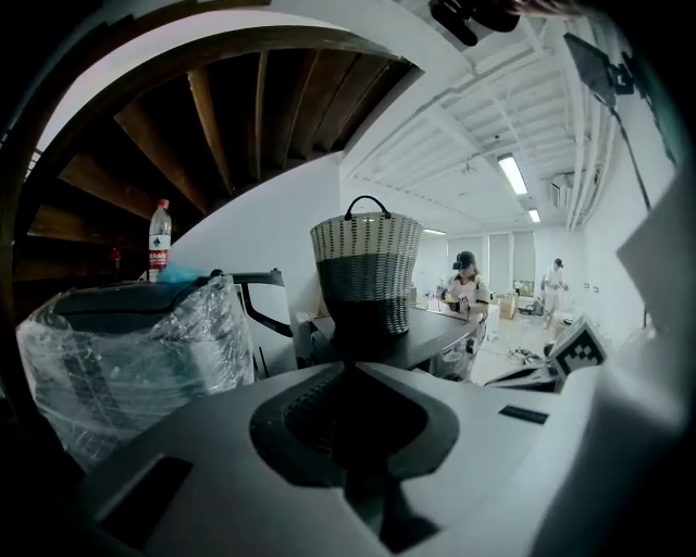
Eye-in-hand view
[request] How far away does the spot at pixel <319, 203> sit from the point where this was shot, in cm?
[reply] 172.8 centimetres
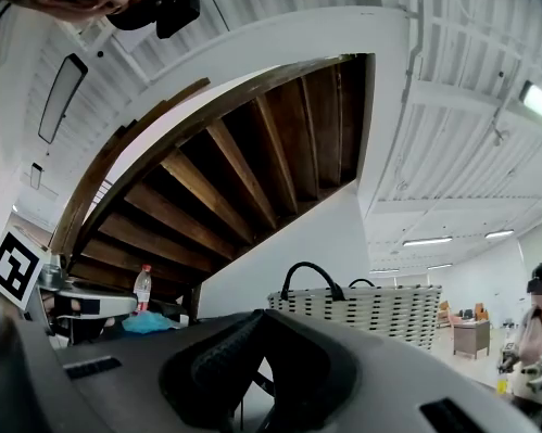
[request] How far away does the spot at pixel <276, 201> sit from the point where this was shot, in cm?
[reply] 154.7 centimetres
